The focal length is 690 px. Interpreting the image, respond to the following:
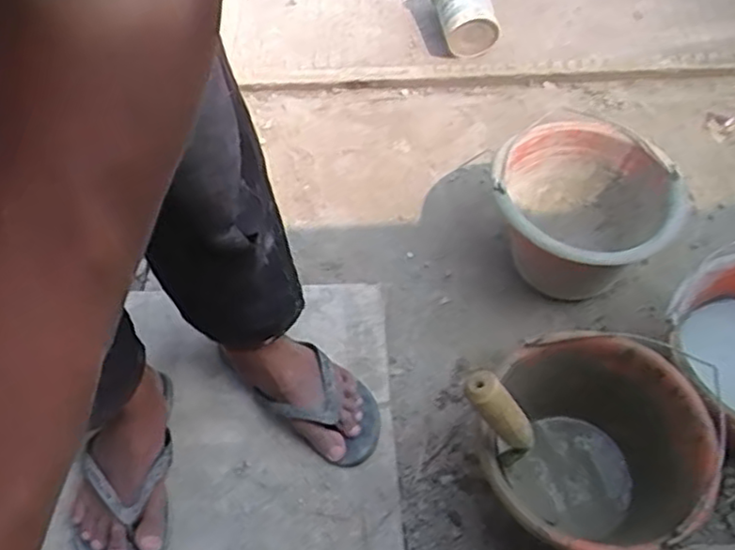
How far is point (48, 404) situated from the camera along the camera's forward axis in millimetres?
157

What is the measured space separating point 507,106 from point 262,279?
73.0cm

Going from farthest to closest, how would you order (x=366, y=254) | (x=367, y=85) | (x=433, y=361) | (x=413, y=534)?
(x=367, y=85)
(x=366, y=254)
(x=433, y=361)
(x=413, y=534)

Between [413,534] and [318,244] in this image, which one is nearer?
[413,534]

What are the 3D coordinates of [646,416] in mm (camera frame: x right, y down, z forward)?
(314, 159, 774)

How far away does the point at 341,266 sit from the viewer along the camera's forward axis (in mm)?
1017

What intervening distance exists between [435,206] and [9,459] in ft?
3.238

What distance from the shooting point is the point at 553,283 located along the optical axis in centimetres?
100.6

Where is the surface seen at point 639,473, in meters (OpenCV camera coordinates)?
(0.324, 0.237, 0.819)

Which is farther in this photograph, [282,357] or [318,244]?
[318,244]

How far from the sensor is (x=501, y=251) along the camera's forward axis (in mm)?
1062

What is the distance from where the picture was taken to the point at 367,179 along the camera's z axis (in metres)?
1.159

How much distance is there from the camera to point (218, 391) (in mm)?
887

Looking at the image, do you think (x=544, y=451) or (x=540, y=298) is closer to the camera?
(x=544, y=451)

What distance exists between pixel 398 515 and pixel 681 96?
1.019 metres

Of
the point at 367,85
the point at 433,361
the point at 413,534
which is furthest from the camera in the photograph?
the point at 367,85

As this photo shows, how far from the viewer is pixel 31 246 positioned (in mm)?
161

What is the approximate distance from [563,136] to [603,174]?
0.271 feet

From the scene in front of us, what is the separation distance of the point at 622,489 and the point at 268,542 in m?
0.425

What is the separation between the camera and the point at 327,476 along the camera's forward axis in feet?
2.751

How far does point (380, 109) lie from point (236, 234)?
753 mm

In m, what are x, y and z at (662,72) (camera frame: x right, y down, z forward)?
(0.588, -0.404, 1.374)

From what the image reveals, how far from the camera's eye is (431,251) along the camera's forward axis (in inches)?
41.73
